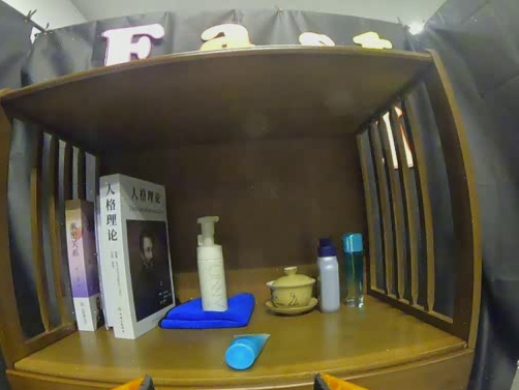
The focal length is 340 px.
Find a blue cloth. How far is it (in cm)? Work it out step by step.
Location: (186, 318)
Edge pixels: (163, 319), (253, 308)
Span in pixels = √((253 − 163)² + (319 − 308)²) = 91 px
True span ≈ 14.5 cm
Depth = focal length × true span / span in pixels = 340 × 14.5 / 91 = 54.2 cm
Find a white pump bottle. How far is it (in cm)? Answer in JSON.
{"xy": [209, 250], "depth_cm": 55.1}
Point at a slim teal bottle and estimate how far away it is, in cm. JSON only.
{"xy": [352, 242], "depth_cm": 54.1}
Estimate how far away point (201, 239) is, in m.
0.57
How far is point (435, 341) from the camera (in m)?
0.33
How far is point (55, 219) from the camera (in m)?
0.47
